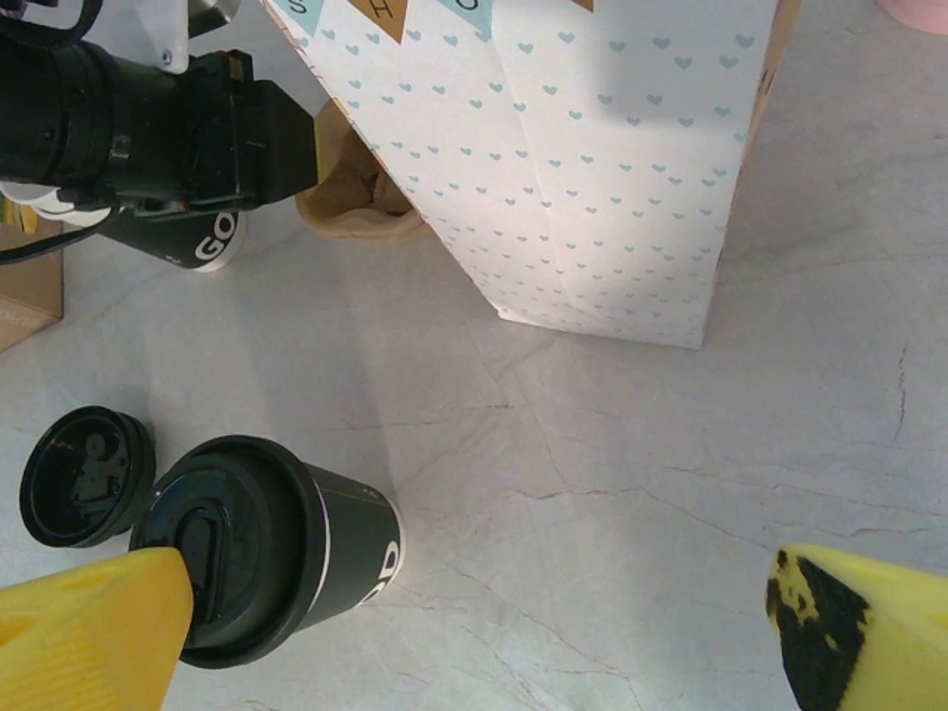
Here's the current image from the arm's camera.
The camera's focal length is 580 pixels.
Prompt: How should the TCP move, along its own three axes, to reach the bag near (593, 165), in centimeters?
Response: 3.3 cm to the right, 4.9 cm up, 10.2 cm forward

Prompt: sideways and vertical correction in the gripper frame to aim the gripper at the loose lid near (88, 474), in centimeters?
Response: 26.1 cm to the left, 17.3 cm down

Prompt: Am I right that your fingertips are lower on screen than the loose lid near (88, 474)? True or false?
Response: True

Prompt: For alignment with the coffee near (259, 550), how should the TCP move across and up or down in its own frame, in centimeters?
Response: 7.8 cm to the left, 8.4 cm down

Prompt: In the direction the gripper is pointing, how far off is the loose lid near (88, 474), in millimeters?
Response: 248 mm

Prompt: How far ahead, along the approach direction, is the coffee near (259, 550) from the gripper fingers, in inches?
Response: 3.6 in

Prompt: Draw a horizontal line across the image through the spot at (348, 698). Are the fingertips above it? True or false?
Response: True

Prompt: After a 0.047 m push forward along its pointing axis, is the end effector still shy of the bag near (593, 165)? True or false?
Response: True

